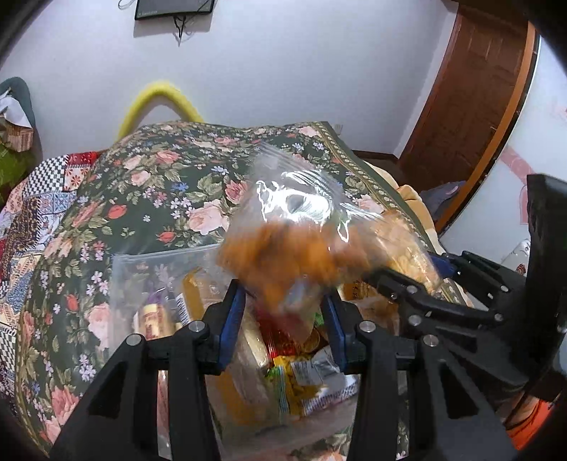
From the lens, point x=403, y=171 is about 1942 mm away.
From the lens, point x=312, y=132 is about 516 mm away.
From the lens, point x=292, y=75 is about 1112 mm away.
From the lens, point x=329, y=267 is about 100 mm away.
From the lens, point x=148, y=302 is about 135 mm away.
From the lens, point x=145, y=188 is about 265 mm away.
Judging by eye, point x=453, y=249 is 1042 mm from the camera.
The straight-line distance between point x=145, y=188 and point x=453, y=249 is 1473 mm.
